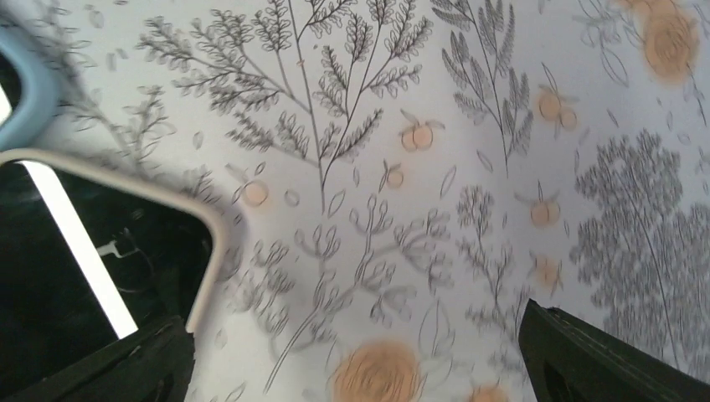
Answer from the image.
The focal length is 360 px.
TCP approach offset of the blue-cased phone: 4.1 centimeters
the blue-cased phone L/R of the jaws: Left
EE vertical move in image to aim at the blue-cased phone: Up
